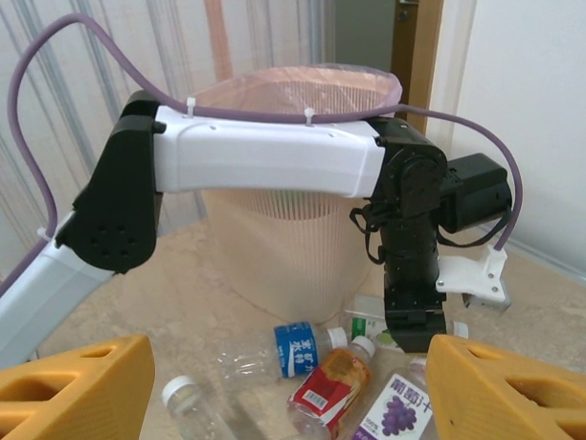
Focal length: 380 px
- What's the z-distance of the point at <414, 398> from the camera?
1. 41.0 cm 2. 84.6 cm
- 1. 41.0 cm
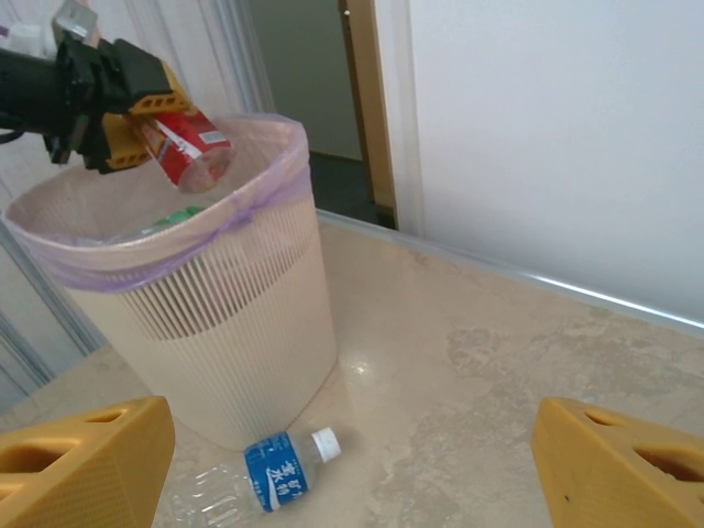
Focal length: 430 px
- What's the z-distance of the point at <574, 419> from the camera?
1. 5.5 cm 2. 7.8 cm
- 2. 7.8 cm
